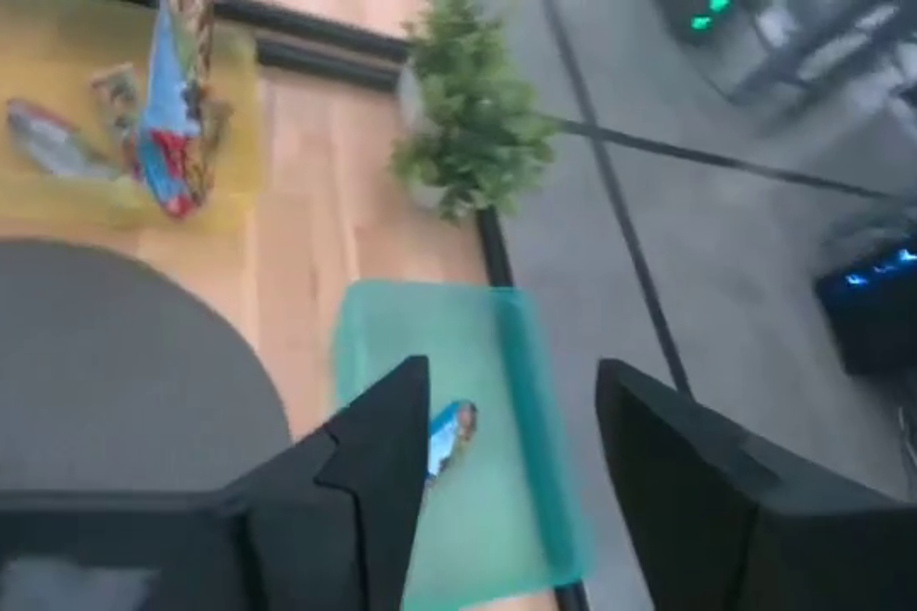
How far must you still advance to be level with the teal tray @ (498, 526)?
~287 mm

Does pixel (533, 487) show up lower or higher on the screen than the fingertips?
lower

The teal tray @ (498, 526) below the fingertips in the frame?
yes

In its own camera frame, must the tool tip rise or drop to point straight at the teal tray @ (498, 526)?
down

